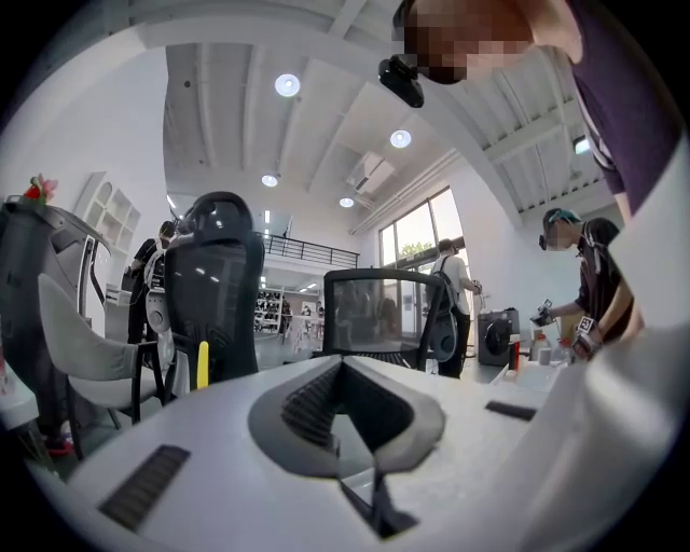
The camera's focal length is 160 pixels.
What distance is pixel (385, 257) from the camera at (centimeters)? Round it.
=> 602
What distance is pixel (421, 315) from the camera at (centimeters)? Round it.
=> 61
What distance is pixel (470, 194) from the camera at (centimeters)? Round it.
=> 302
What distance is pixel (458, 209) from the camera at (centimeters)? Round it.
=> 332
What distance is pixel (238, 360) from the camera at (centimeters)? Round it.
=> 39
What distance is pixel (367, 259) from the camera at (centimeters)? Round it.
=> 643
